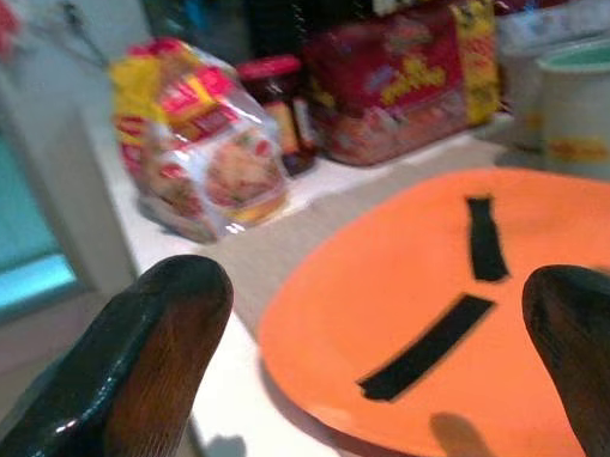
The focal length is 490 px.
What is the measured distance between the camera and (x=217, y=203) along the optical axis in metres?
0.360

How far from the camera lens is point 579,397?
0.259 ft

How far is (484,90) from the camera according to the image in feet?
1.528

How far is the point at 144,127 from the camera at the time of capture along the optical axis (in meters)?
0.369

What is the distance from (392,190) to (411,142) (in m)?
0.093

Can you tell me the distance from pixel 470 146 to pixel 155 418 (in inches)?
16.07

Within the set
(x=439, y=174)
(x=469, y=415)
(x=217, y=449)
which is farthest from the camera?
(x=439, y=174)

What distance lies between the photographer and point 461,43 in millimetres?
441

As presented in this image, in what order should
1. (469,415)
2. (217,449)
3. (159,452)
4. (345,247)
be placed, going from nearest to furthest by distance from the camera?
1. (159,452)
2. (469,415)
3. (217,449)
4. (345,247)

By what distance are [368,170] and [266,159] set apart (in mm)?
103

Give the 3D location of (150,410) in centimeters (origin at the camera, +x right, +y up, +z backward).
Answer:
(-2.2, -2.6, -7.0)

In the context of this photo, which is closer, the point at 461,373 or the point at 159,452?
the point at 159,452

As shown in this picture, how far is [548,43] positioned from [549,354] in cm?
45.9

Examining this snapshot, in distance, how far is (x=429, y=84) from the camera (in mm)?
436

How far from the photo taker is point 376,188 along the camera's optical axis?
38.4 centimetres

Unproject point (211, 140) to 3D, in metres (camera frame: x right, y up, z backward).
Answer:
(-0.068, 0.064, -0.359)

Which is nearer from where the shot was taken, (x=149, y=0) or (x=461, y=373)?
(x=461, y=373)

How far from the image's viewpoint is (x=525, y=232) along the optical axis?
0.868 feet

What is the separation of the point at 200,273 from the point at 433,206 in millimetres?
240

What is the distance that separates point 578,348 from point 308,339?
0.477ft

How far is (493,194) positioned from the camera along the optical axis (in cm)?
30.6

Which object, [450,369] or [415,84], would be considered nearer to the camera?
[450,369]

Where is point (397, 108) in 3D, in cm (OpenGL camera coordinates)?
(8.2, 10.7, -43.0)
